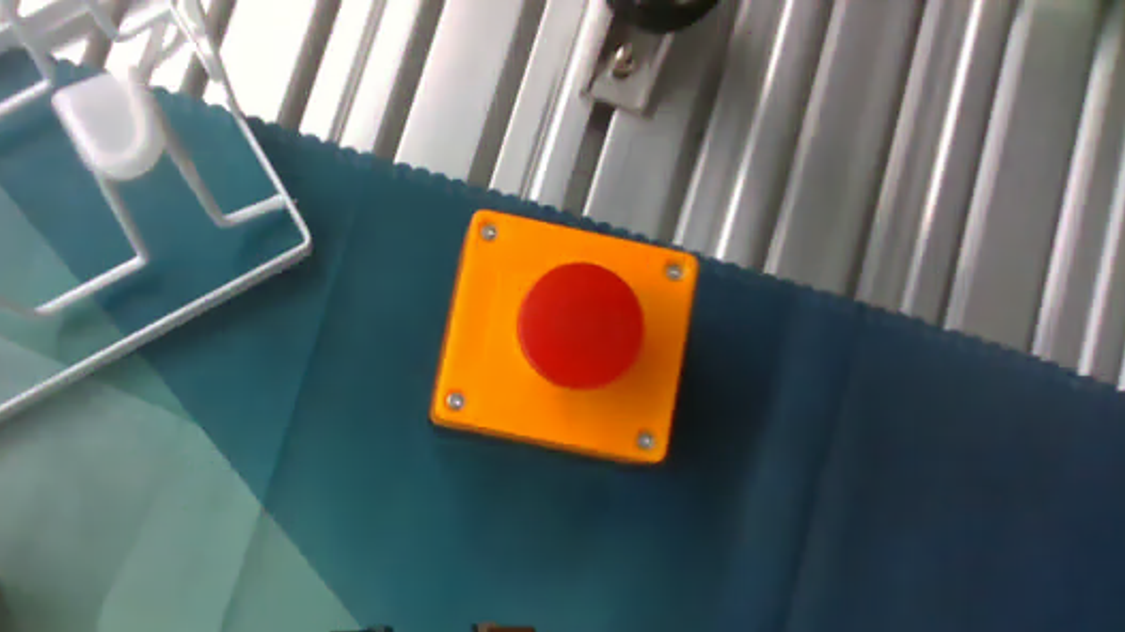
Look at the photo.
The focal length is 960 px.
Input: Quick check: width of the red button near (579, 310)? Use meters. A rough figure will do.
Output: About 0.04 meters, judging by the image.
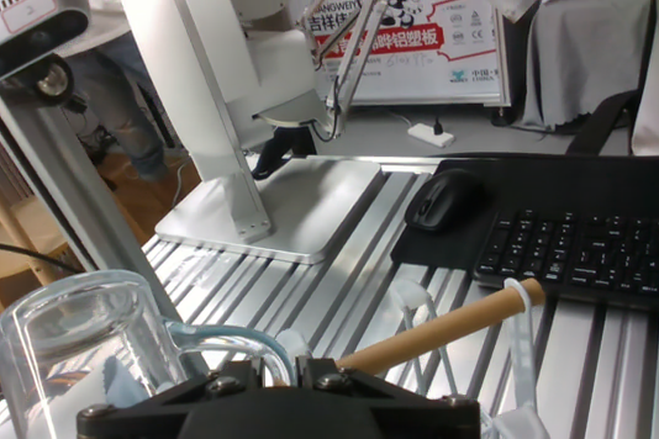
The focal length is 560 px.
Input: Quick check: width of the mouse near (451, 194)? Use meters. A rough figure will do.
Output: About 0.06 meters, judging by the image.
